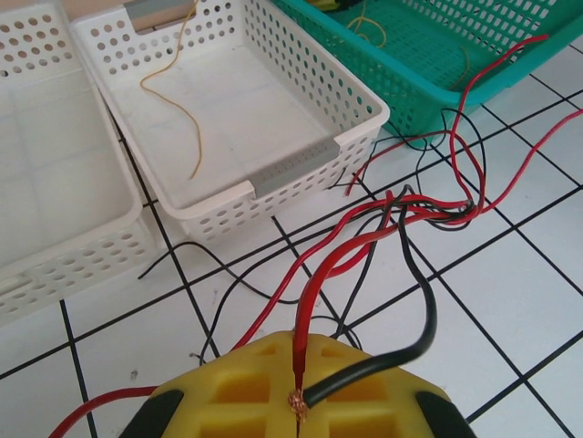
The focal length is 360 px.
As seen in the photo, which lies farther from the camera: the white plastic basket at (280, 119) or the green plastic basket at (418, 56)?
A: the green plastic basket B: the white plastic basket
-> A: the green plastic basket
